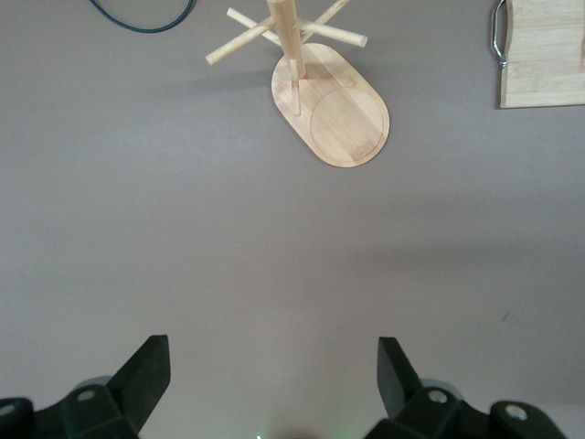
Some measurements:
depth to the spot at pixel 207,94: 597 mm
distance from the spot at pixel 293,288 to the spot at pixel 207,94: 368 mm
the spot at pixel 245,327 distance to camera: 659 mm
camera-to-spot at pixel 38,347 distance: 691 mm
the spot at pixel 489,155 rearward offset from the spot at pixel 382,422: 499 mm
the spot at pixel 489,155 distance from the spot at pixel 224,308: 532 mm
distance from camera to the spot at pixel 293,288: 641 mm
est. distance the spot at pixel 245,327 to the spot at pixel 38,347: 416 mm
